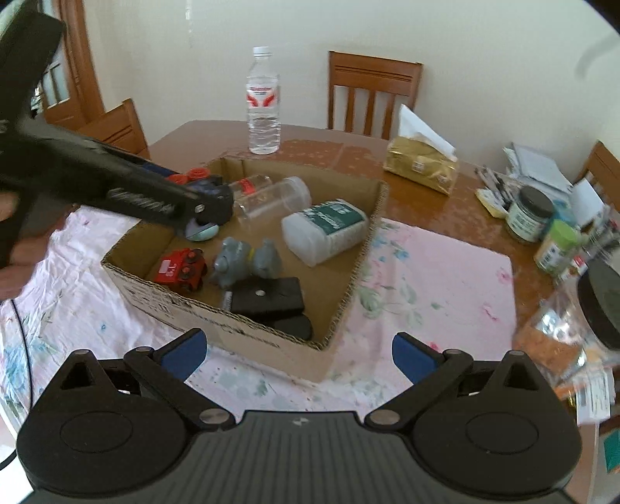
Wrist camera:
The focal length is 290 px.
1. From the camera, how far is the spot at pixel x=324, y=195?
15 inches or so.
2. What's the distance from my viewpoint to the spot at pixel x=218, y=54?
43 inches from the camera.
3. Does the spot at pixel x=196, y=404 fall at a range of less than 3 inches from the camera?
yes
